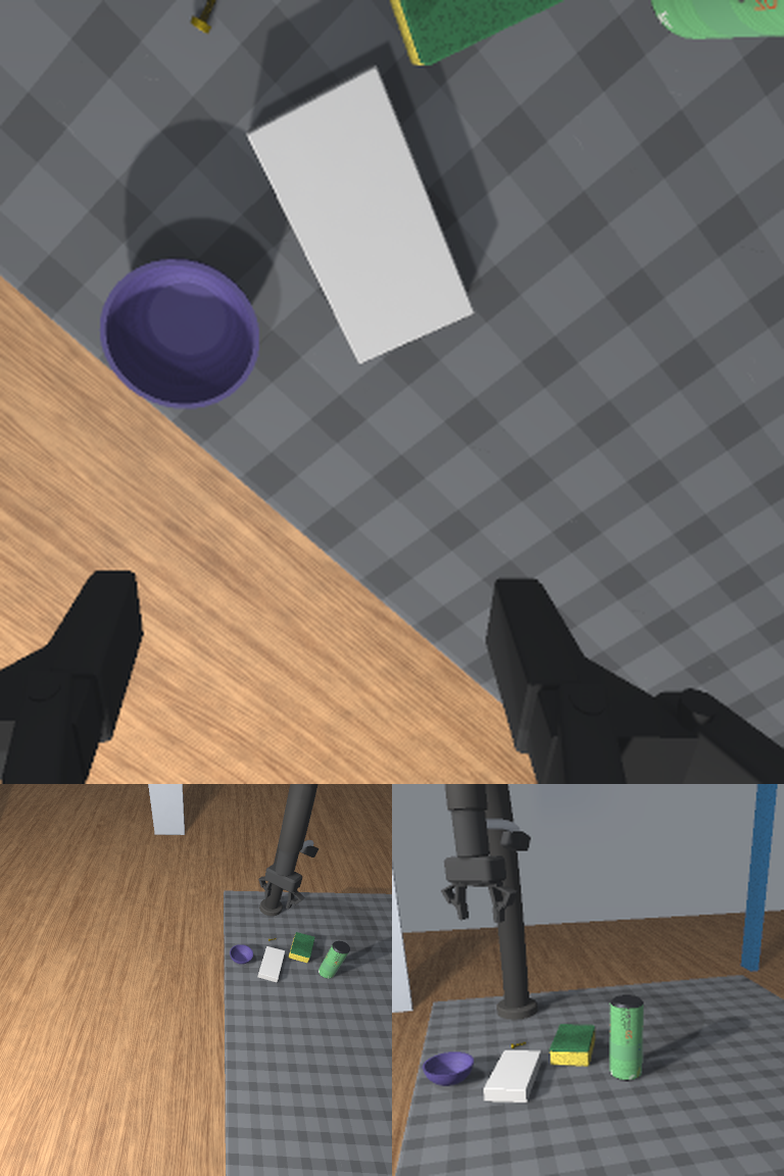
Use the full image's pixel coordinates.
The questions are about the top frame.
Input: Where does the box at (362, 214) sit laterally compared with the fingertips?
Output: 2.1 cm right
Input: Sideways distance, fingertips to the bowl?
Output: 7.6 cm left
Input: Operator here: in the gripper camera, should I jog up or down to aim at the box at (362, 214)?
Output: up
